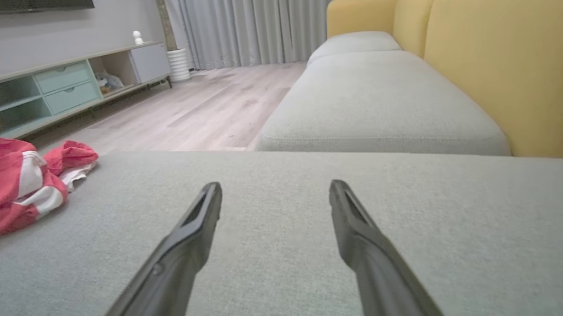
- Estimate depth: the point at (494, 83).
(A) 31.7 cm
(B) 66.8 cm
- (B)
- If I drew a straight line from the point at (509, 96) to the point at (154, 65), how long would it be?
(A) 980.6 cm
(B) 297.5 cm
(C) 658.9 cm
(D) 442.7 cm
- (B)
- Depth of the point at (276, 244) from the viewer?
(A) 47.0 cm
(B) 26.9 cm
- (B)
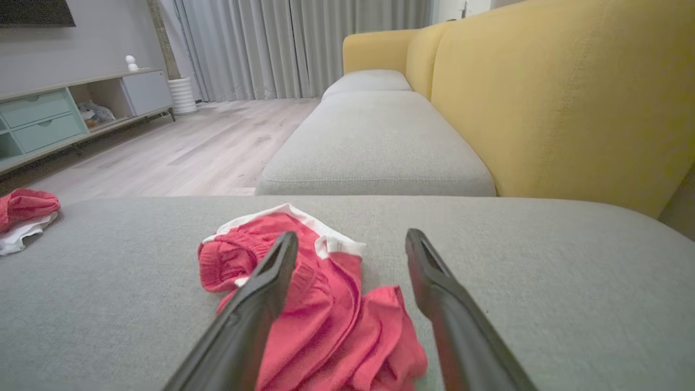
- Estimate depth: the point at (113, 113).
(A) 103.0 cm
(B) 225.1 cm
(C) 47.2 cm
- (B)
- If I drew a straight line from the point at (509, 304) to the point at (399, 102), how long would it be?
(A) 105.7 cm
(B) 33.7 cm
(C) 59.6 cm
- (A)
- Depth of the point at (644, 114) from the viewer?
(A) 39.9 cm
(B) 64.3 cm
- (A)
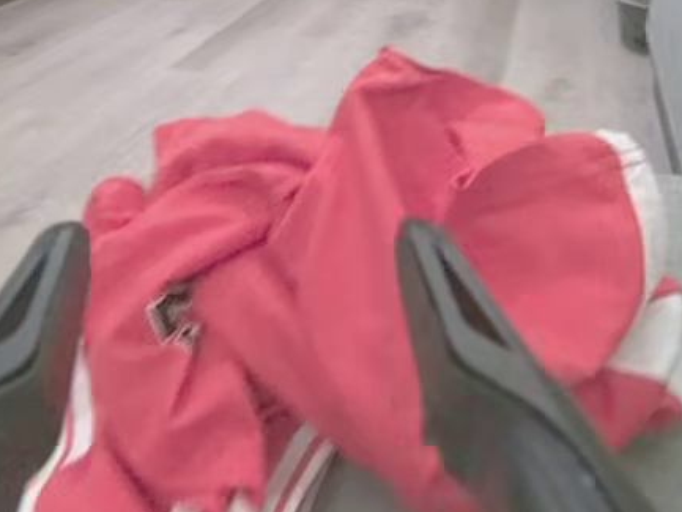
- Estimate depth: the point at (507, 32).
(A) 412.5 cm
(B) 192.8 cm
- (B)
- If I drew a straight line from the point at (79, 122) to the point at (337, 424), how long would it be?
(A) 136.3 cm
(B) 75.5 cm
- (A)
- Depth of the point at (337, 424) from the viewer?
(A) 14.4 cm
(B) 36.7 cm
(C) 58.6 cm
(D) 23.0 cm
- (D)
